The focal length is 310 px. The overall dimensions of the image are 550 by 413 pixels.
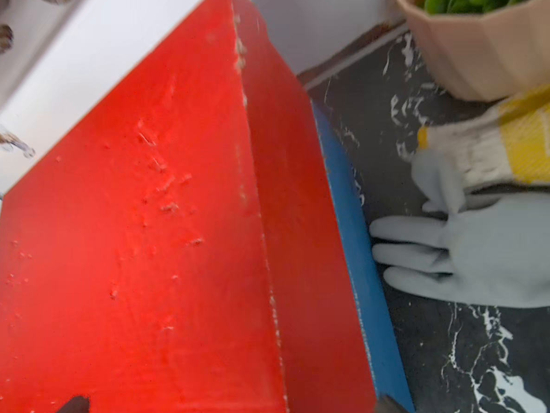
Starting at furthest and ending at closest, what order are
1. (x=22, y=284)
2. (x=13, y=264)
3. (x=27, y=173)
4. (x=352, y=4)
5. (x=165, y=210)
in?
1. (x=352, y=4)
2. (x=27, y=173)
3. (x=13, y=264)
4. (x=22, y=284)
5. (x=165, y=210)

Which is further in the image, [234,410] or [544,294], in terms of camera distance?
[544,294]

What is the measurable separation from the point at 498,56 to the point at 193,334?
282 millimetres

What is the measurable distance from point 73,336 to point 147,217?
0.09 meters

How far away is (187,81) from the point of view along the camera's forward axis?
18.0 cm

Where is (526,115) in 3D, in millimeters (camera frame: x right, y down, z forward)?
(196, -65, 285)

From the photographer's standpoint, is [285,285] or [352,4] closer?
[285,285]

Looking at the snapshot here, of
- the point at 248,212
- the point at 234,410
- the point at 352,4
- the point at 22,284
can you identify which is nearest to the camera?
the point at 234,410

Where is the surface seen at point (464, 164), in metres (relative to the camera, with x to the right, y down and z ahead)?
(0.163, -0.032, 0.303)

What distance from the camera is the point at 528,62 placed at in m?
0.27

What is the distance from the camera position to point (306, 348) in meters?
0.12

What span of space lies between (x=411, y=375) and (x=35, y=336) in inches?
12.40

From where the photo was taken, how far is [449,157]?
293 millimetres

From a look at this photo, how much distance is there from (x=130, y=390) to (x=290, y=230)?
10.6 centimetres

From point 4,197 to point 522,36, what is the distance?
477mm

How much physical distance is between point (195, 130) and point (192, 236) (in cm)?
5.5

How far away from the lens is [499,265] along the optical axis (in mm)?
262

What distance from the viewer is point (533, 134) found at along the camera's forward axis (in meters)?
0.28

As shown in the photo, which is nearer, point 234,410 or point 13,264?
point 234,410

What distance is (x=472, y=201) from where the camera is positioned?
284mm

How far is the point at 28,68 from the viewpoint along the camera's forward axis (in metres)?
0.39

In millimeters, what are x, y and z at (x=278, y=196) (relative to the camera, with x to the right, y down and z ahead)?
(0, -4, 149)

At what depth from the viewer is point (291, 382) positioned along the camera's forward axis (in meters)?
0.11
